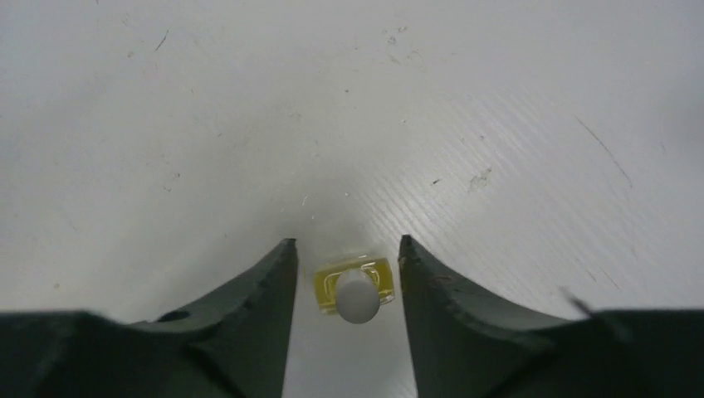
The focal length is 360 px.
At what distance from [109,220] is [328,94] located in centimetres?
13.7

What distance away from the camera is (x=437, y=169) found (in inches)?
7.61

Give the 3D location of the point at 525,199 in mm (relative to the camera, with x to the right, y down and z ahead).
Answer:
(92, -1, 191)

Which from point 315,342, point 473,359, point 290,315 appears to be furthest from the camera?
point 315,342

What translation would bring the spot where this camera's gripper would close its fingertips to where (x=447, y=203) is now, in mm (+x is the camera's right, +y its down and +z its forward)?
(52, -17, 42)

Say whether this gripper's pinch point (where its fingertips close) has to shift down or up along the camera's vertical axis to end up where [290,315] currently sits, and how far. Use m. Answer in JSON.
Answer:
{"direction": "down", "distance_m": 0.023}

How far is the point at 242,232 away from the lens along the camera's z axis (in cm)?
19.1

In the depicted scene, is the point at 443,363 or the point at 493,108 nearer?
the point at 443,363

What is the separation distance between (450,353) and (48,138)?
23.7cm

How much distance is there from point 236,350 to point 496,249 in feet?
0.507

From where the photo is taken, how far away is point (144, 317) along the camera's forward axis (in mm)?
186

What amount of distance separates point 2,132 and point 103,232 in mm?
83

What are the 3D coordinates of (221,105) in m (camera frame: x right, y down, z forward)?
(-0.074, -0.054, 0.200)

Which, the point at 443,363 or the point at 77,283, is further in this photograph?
the point at 77,283

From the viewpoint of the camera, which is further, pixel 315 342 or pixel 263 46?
pixel 263 46

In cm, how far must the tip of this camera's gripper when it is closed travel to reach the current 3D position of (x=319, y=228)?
4.4

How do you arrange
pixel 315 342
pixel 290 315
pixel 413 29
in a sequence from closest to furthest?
pixel 290 315, pixel 315 342, pixel 413 29

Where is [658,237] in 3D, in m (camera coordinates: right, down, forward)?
(0.161, 0.019, 0.187)

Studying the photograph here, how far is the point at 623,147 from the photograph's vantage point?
0.634 feet

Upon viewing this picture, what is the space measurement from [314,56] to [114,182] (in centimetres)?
13.0

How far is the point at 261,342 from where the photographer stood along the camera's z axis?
0.281ft

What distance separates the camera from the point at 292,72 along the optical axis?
0.202 meters

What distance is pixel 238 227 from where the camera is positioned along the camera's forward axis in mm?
191

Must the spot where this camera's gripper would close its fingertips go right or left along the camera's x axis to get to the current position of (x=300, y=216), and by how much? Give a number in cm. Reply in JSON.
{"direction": "left", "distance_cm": 2.7}

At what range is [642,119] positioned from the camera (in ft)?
0.640

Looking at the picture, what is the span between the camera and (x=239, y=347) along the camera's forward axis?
7.0 centimetres

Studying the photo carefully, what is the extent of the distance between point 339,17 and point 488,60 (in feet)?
0.289
